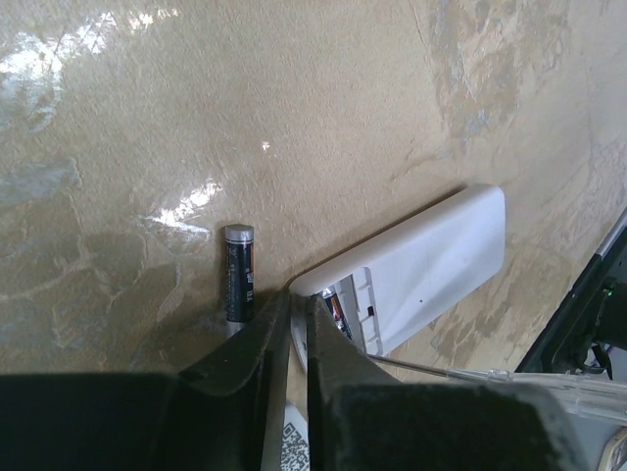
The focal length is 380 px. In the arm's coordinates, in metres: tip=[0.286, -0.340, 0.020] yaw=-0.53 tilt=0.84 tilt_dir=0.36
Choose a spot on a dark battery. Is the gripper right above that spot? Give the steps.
Dark battery: pixel (240, 274)
Going straight down, the gripper lands at: (298, 301)
Error right in the picture ≈ -0.023 m
Error up in the picture ≈ 0.016 m
Picture right, in the arm's axes = (cos(yaw), sin(yaw)) = (cos(-0.53), sin(-0.53)) = (0.863, -0.506)
Picture up, in the arm's axes = (-sin(yaw), cos(yaw)) = (0.506, 0.863)
Move = error right × picture right + error up × picture up = -0.023 × (0.863, -0.506) + 0.016 × (0.506, 0.863) = (-0.012, 0.025) m
Goal = tip + move = (0.286, -0.340) + (-0.012, 0.025) = (0.274, -0.315) m
Length of the move = √((-0.012)² + 0.025²) = 0.028 m
Lined up (within 0.02 m)? 0.028 ≥ 0.02, so no
